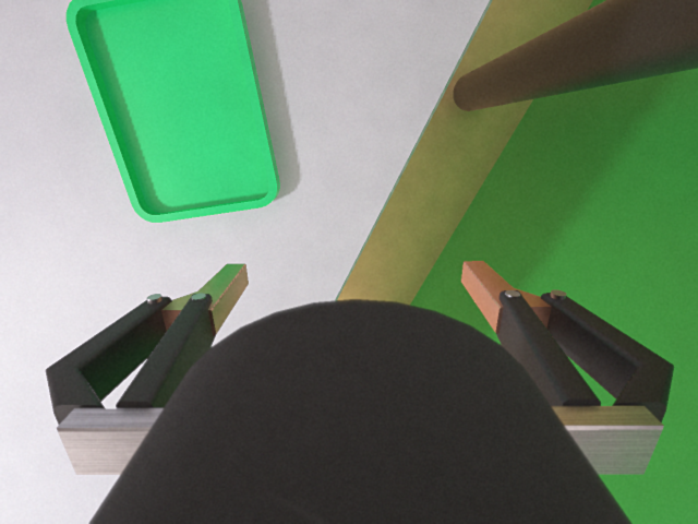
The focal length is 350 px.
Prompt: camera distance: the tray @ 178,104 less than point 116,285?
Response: Yes.

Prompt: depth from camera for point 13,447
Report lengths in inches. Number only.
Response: 13.3

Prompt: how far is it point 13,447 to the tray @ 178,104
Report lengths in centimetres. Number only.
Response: 36.6

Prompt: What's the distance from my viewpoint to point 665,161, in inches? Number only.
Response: 18.3

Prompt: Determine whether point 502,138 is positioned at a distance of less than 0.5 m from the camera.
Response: No.

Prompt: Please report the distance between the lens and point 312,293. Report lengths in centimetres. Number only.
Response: 27.9

